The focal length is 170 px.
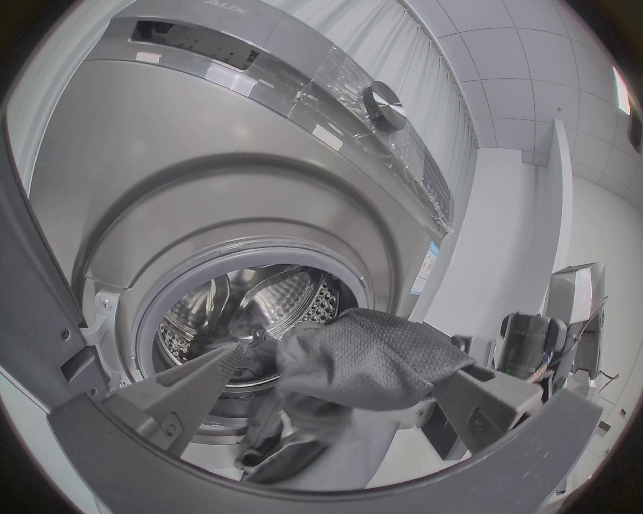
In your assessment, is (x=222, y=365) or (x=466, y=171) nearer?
(x=222, y=365)

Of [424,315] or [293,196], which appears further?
[424,315]

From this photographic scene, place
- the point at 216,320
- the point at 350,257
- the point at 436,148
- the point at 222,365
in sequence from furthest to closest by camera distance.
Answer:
the point at 436,148
the point at 216,320
the point at 350,257
the point at 222,365

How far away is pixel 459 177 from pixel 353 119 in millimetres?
2319

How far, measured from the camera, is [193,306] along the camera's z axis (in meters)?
0.394

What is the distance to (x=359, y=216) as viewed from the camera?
0.642 ft

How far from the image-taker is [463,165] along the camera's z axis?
161.1cm

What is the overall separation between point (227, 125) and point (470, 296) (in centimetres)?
269.0

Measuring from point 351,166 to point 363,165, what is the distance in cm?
1.6

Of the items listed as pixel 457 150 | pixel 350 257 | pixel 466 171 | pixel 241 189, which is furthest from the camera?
pixel 466 171

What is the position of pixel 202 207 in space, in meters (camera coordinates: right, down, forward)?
(-0.091, -0.038, 0.115)

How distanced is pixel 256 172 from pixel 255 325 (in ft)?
1.685

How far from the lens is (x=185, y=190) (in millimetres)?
104

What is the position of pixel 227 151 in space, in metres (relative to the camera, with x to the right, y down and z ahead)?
(-0.066, -0.074, 0.102)

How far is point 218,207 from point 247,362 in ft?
1.177

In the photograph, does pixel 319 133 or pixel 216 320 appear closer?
pixel 319 133

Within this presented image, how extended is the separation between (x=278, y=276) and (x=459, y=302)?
245.0cm

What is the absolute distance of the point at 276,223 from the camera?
15.2 centimetres

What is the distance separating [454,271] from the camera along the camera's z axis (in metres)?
1.993

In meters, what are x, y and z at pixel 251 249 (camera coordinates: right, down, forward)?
(-0.058, -0.006, 0.140)

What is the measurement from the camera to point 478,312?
5.495 ft

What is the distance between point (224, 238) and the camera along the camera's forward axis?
0.131 meters

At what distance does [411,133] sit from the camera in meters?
0.192
